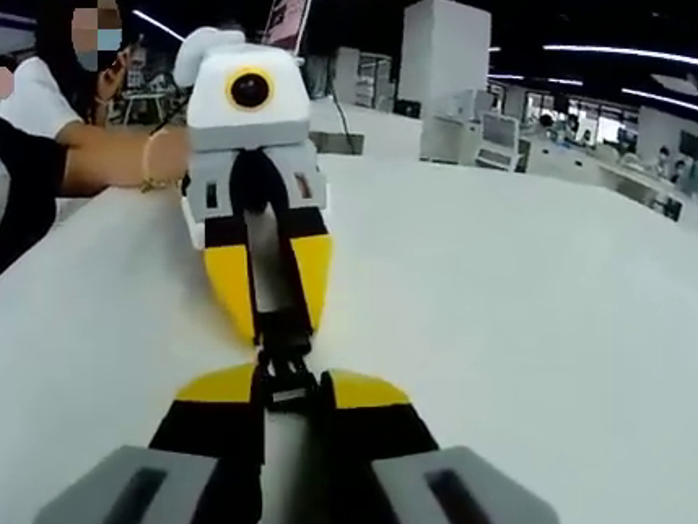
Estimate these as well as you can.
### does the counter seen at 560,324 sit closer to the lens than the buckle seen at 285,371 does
no

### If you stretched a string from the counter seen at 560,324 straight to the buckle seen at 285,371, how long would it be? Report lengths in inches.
6.7 inches

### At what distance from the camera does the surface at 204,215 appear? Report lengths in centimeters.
16.6 centimeters

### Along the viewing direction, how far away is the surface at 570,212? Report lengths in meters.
0.446 meters

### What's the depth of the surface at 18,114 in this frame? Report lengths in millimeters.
394 millimeters

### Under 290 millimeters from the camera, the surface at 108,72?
no

